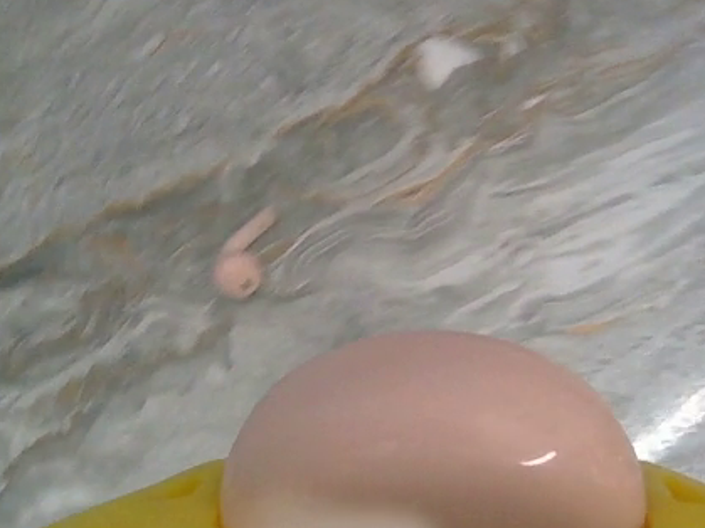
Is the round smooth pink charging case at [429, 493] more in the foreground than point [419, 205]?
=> Yes.
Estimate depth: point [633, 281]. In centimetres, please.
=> Maybe 23.9 centimetres.
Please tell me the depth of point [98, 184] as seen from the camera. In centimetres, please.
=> Around 23.6 centimetres.
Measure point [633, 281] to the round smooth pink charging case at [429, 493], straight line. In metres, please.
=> It comes to 0.203 metres.
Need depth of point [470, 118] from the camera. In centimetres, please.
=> Close to 24.2 centimetres.
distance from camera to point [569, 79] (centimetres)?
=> Estimated at 24.5 centimetres.
